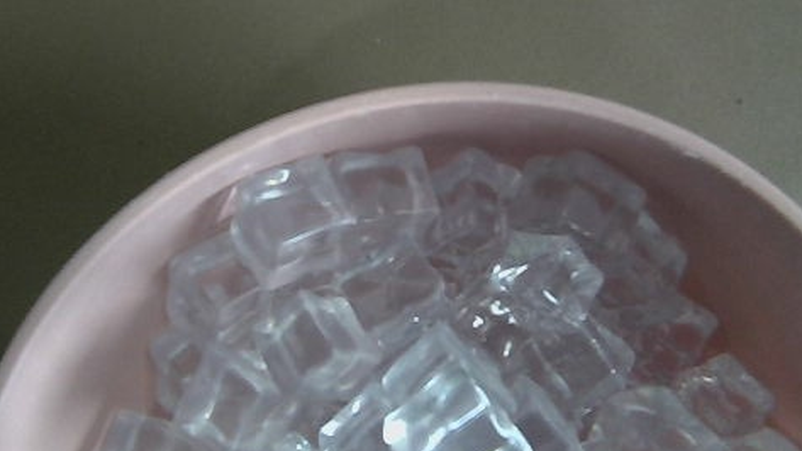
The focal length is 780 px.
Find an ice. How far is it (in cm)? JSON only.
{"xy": [719, 392], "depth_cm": 20.6}
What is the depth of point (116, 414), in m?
0.201
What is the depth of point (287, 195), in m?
0.181
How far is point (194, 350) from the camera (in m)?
0.198
